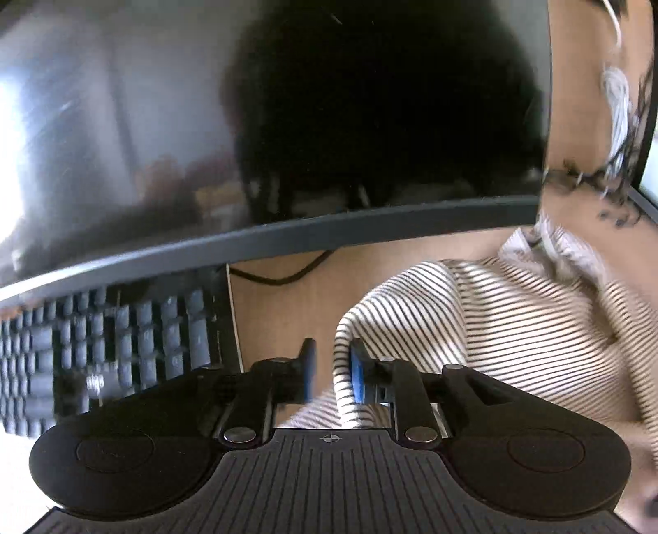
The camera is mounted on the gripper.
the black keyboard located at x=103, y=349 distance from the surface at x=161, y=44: 18.7cm
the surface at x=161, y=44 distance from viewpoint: 8.9cm
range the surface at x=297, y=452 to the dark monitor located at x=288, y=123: 11.7cm
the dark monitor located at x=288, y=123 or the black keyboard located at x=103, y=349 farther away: the black keyboard
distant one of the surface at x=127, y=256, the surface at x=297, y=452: the surface at x=127, y=256
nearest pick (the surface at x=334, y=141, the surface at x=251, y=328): the surface at x=334, y=141
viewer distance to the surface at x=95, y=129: 10.5cm
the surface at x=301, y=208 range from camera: 14.1cm
